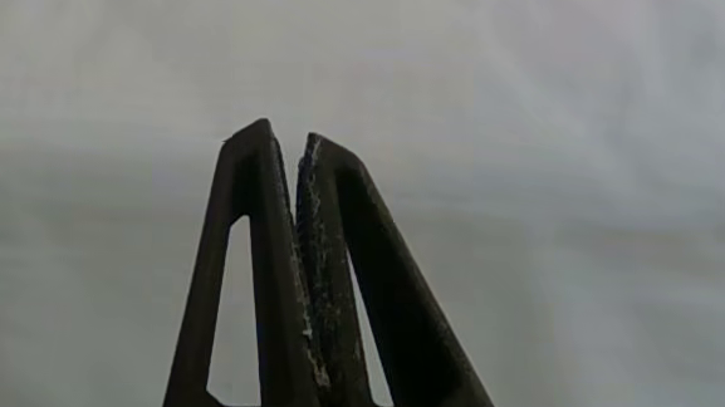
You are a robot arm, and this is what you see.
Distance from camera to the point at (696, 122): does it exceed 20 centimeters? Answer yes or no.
Yes.
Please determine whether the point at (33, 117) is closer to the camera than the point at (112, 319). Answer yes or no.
Yes.
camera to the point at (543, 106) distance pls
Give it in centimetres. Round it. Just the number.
33
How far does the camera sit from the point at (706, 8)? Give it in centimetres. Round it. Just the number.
36
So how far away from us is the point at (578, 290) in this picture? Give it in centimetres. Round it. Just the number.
35
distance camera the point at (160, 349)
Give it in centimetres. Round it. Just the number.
37
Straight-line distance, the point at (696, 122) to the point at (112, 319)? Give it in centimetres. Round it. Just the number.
25
